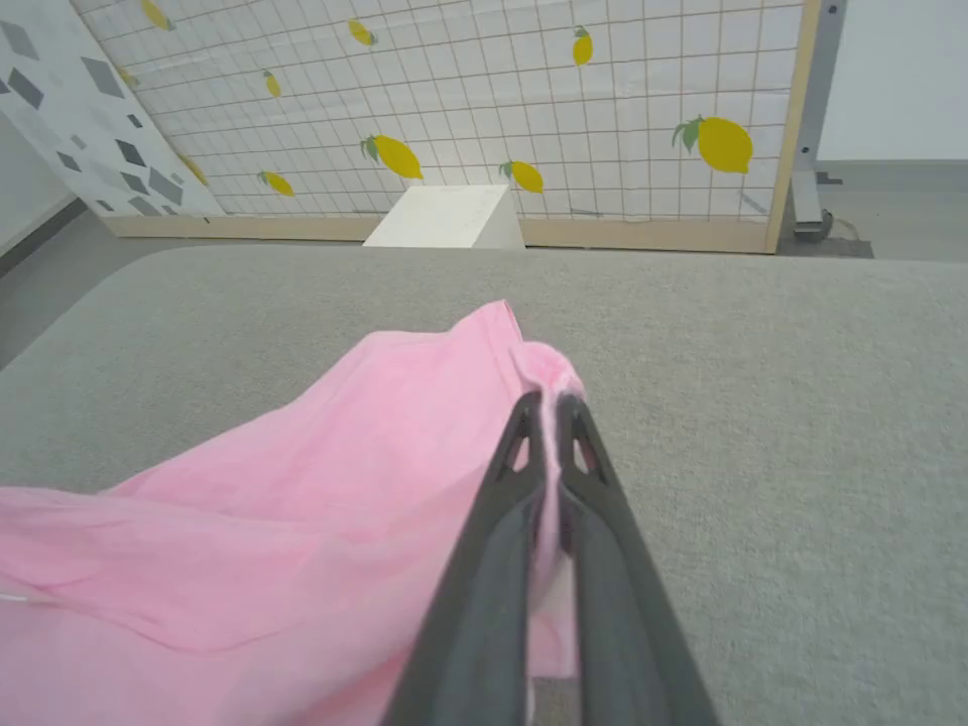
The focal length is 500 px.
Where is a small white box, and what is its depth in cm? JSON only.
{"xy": [440, 215], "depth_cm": 92.8}
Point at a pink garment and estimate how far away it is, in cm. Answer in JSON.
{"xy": [225, 583], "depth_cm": 22.0}
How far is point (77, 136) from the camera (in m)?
1.180
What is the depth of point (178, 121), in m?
1.060
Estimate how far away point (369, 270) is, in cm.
44.3
